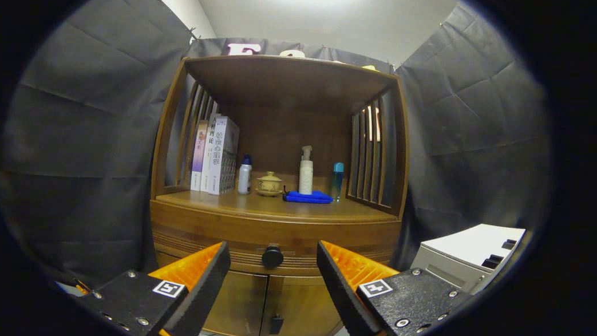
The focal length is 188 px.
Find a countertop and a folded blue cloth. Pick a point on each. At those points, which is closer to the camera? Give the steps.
Countertop: at (245, 206), depth ~ 40.8 cm
Folded blue cloth: at (308, 197), depth ~ 53.7 cm
Compare the depths: 40.8 < 53.7
Answer: countertop
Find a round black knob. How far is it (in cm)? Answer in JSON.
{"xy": [272, 256], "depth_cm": 28.5}
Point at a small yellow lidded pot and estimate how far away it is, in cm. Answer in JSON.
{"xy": [270, 184], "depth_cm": 58.0}
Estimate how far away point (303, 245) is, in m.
0.324
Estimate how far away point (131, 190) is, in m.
0.754
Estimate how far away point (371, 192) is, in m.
0.491
